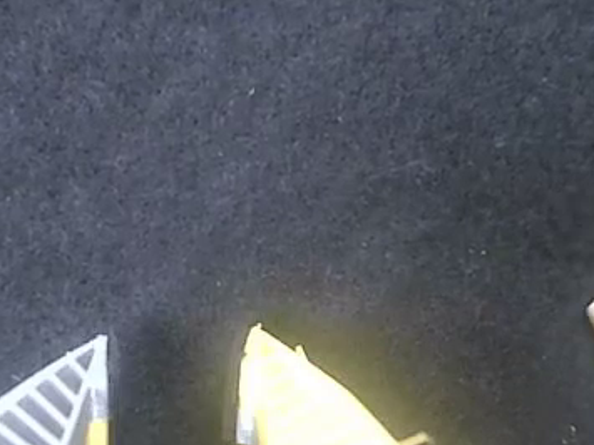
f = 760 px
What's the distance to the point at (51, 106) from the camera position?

127 mm.

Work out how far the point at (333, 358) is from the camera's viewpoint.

139 mm.

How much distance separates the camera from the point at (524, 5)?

148 mm.

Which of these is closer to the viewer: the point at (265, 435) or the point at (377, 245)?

The point at (265, 435).

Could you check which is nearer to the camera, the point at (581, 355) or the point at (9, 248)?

The point at (9, 248).

